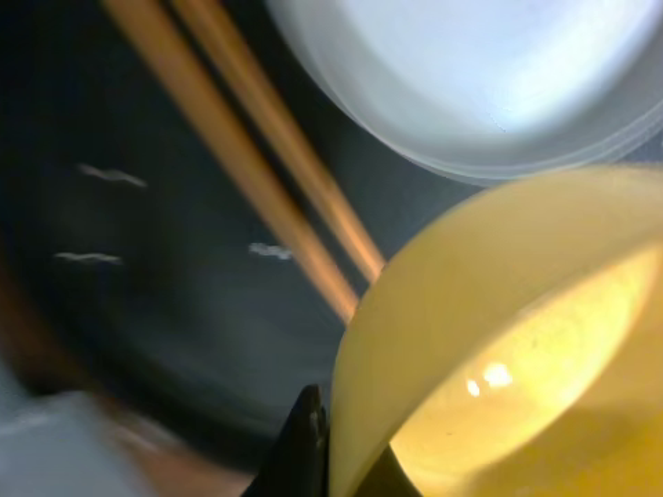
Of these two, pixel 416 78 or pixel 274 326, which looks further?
pixel 274 326

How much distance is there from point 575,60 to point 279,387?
0.203m

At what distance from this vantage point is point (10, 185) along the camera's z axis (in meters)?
0.183

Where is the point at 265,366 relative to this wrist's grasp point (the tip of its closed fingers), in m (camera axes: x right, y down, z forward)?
(-0.033, 0.025, 0.128)

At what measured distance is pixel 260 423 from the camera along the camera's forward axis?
9.17 inches

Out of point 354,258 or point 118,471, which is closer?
point 354,258

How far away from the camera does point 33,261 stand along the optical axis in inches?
7.52

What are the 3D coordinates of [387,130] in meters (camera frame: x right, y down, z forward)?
(0.024, -0.050, 0.190)

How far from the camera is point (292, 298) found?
212 millimetres

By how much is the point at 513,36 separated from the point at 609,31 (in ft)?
0.140

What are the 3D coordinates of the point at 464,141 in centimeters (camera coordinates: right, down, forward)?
(5.8, -4.7, 19.5)

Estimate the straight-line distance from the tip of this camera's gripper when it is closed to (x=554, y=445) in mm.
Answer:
81

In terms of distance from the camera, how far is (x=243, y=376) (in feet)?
0.734

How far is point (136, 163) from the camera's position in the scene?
18.7cm

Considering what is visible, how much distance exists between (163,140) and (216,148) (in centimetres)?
2.1

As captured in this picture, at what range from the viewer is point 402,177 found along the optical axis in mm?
199

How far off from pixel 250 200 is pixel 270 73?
0.053 meters

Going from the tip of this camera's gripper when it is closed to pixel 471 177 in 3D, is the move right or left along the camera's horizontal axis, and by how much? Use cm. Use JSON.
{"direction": "right", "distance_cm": 6.3}

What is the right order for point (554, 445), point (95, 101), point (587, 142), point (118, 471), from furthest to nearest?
point (118, 471), point (587, 142), point (95, 101), point (554, 445)

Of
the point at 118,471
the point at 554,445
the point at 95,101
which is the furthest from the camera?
the point at 118,471

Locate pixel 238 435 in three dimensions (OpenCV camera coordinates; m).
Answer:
(-0.048, 0.096, 0.230)

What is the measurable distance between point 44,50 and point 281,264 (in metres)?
0.125

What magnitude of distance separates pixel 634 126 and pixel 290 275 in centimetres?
17.1

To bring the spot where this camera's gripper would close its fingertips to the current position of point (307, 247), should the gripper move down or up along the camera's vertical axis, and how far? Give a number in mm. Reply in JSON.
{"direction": "up", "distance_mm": 34}

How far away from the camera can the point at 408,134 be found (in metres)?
0.191

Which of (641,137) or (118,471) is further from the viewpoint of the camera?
(118,471)

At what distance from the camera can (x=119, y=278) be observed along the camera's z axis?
202 millimetres
